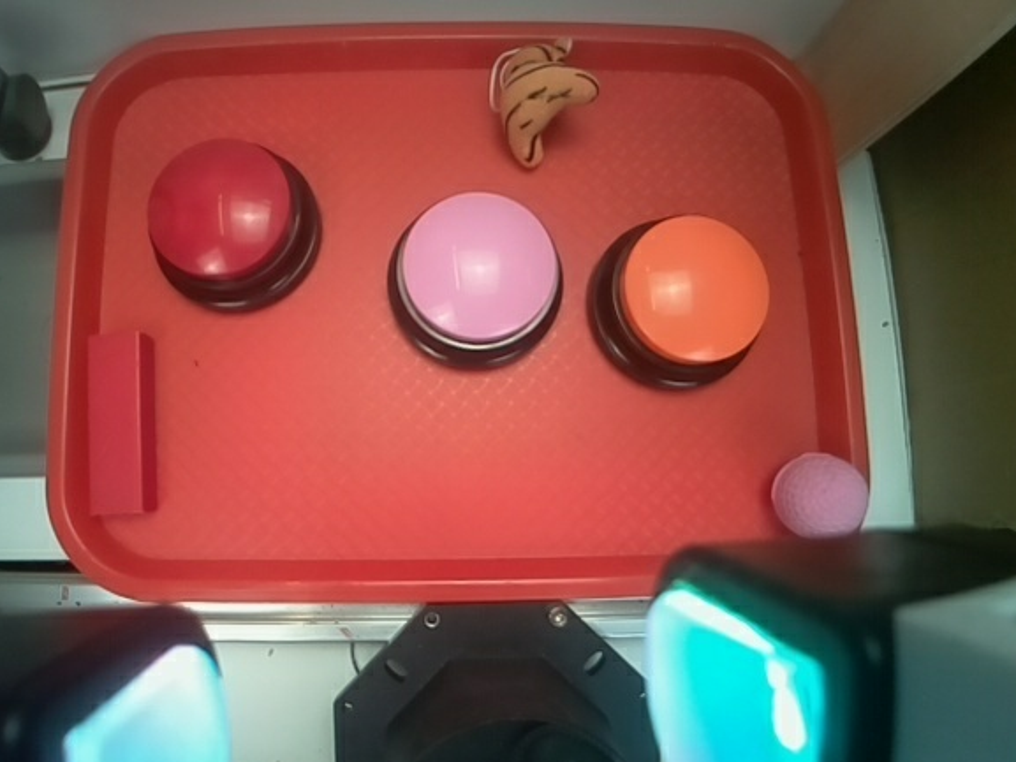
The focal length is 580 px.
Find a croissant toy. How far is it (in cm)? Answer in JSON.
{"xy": [536, 97], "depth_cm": 27.0}
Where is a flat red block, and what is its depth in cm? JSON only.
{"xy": [120, 424], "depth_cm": 27.6}
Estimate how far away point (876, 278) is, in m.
0.306
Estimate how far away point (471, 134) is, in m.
0.306
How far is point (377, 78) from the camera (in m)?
0.309
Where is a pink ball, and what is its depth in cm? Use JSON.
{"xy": [819, 495], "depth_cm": 27.0}
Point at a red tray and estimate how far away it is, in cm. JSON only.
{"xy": [435, 476], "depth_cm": 29.0}
